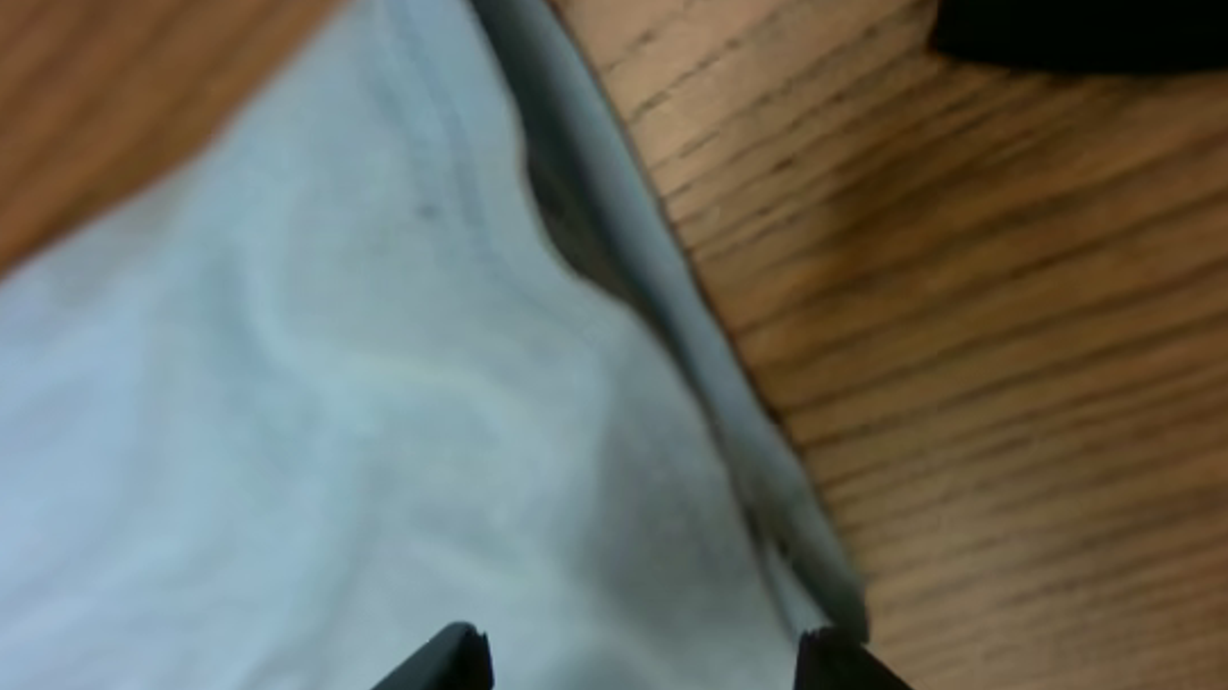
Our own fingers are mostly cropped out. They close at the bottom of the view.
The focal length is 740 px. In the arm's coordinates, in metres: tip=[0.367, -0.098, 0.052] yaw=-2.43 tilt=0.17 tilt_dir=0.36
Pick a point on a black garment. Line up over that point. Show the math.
Black garment: at (1052, 30)
Spot straight below the gripper: (686, 464)
Gap right in the image ≈ 0.053 m
Gap up in the image ≈ 0.078 m
Image right, in the arm's axes = (cos(yaw), sin(yaw)) = (cos(-2.43), sin(-2.43)) = (-0.757, -0.653)
Image up, in the arm's axes = (-sin(yaw), cos(yaw)) = (0.653, -0.757)
Move = gap right × image right + gap up × image up = 0.053 × (-0.757, -0.653) + 0.078 × (0.653, -0.757) = (0.011, -0.094) m
Target = tip + move = (0.367, -0.098) + (0.011, -0.094) = (0.378, -0.192) m
Length of the move = √(0.011² + (-0.094)²) = 0.095 m
Already lined up (within 0.02 m)? 0.095 ≥ 0.02, so no
